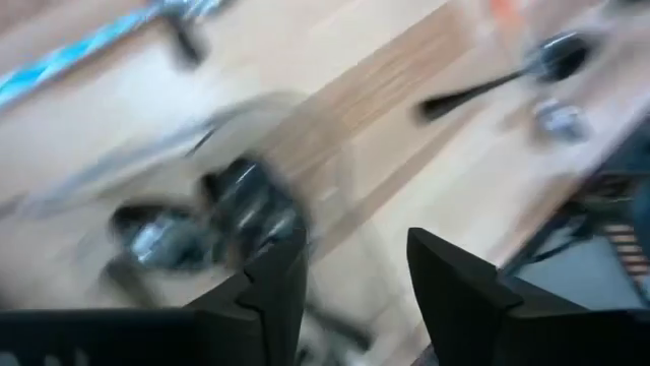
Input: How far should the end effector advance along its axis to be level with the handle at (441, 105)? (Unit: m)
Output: 0.207
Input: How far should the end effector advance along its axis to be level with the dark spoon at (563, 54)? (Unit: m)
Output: 0.273
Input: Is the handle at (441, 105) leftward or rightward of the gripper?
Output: right
